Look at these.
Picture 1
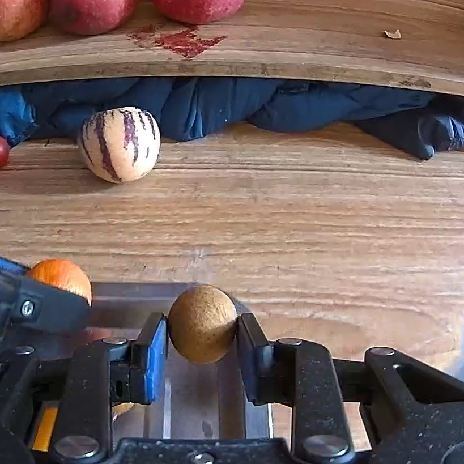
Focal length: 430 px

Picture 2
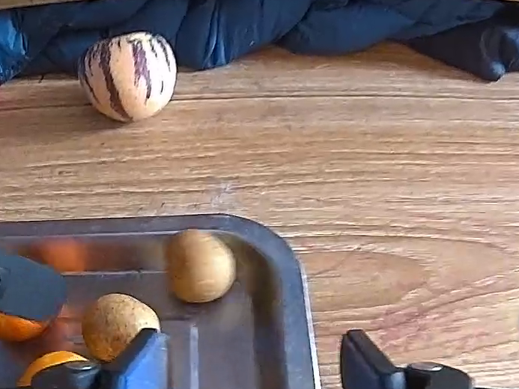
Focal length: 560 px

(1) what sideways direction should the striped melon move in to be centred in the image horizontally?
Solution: Right.
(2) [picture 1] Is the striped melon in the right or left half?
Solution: Left.
